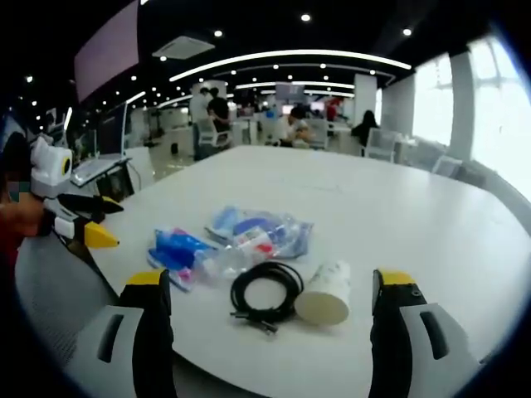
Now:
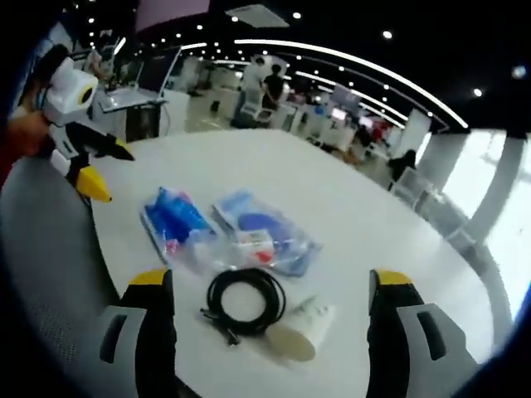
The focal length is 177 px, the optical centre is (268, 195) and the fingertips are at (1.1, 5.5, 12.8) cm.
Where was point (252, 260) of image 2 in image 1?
[256, 255]
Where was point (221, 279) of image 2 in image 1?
[237, 283]
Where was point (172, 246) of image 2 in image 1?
[185, 275]
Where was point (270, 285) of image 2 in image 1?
[281, 271]
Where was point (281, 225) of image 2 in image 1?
[270, 219]
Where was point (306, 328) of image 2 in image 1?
[326, 287]
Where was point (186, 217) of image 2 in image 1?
[186, 245]
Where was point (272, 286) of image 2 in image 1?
[283, 271]
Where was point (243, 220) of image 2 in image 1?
[236, 229]
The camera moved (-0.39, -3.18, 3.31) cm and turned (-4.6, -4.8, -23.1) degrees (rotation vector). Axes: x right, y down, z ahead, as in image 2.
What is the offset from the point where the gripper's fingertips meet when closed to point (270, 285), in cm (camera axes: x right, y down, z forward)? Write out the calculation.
Same point in image 1: (281, 271)
Lens distortion: too large to triangulate
Depth: about 24.5 cm
Right of the camera: about 0.3 cm
Down from the camera: about 13.7 cm
Offset = (right, down, depth) - fingertips = (0.3, 13.7, 24.5) - (1.1, 5.5, 12.8) = (-0.8, 8.2, 11.7) cm
If I closed now, would that point be between the fingertips? no
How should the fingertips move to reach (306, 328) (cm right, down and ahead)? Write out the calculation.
Same point in image 1: (326, 287)
Lens distortion: too large to triangulate
Depth: about 14.9 cm
Right of the camera: about 4.1 cm
Down from the camera: about 14.5 cm
Offset = (right, down, depth) - fingertips = (4.1, 14.5, 14.9) - (1.1, 5.5, 12.8) = (3.0, 9.0, 2.1) cm
If I closed now, would that point be between the fingertips? no
